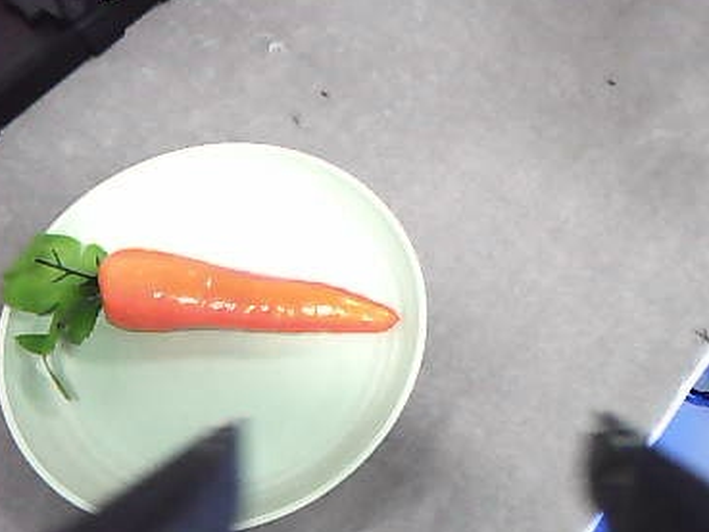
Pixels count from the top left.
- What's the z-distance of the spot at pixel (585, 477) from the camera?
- 15.3 inches
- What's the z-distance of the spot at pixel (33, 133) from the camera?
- 19.9 inches
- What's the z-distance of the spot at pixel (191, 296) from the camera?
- 16.4 inches
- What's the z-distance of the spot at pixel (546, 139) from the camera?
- 18.7 inches
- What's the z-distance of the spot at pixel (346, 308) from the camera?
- 16.7 inches
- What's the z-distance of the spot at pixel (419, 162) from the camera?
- 18.7 inches
